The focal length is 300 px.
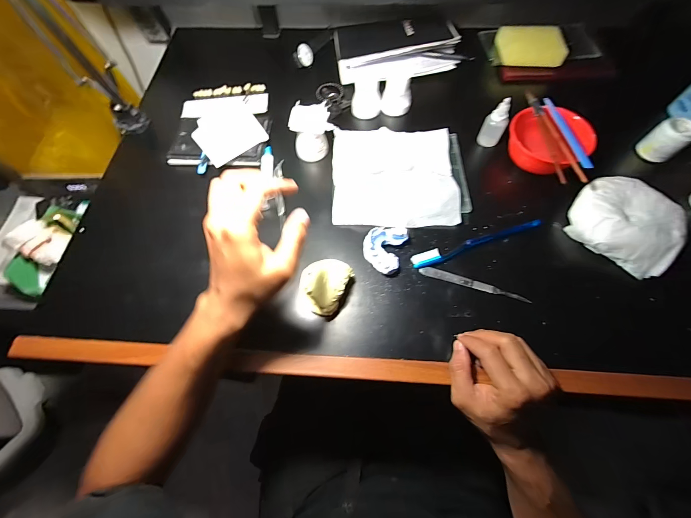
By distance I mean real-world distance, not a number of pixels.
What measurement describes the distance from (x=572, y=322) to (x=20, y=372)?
137.4 cm

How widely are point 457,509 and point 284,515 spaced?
0.268 meters

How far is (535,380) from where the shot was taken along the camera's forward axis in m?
0.289

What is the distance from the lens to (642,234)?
14.25 inches

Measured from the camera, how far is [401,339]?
36.4cm

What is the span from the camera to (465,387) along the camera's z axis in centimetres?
32.1

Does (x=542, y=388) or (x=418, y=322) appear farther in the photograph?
(x=418, y=322)

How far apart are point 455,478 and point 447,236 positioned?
0.385 m

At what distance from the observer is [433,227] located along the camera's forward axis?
0.431 m

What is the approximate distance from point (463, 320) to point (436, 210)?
0.519ft

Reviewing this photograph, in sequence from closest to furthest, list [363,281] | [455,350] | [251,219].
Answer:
[251,219]
[455,350]
[363,281]

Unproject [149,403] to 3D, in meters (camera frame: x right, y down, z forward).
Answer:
(-0.187, 0.138, 0.284)

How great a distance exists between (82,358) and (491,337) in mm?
489

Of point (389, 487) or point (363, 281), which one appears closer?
point (363, 281)

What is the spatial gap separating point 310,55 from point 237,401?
45.08 inches

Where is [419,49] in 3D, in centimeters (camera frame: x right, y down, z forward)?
(13.1, -37.4, 53.0)

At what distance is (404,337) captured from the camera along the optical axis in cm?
36.5

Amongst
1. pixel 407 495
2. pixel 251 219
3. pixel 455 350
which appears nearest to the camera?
pixel 251 219

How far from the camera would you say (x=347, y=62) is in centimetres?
55.8

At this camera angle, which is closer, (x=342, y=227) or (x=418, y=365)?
(x=418, y=365)

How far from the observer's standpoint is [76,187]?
26.04 inches

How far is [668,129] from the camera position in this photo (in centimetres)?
42.6

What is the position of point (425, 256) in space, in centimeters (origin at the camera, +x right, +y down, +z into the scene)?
(10.7, -0.3, 39.8)
